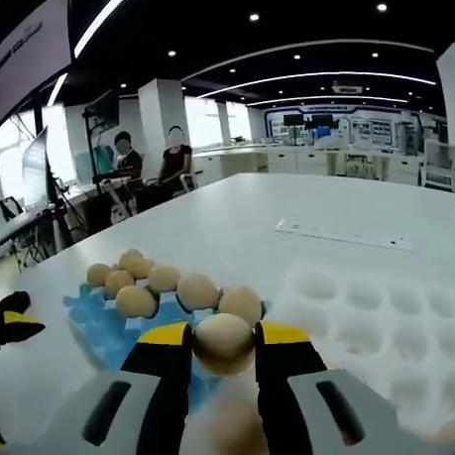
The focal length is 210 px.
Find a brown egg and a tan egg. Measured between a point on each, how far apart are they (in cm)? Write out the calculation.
Brown egg: at (196, 290), depth ≈ 20.2 cm
Tan egg: at (241, 301), depth ≈ 18.2 cm
Difference in the image plane ≈ 4.3 cm
Depth difference = 20.2 − 18.2 = 2.0 cm
Straight-line distance = √(difference in the image plane² + depth difference²) = √(4.3² + 2.0²) = 4.7 cm
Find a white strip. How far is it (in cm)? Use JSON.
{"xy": [313, 73], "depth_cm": 374.8}
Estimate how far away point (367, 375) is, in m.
0.096
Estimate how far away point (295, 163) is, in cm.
247.7
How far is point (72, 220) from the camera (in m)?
2.367
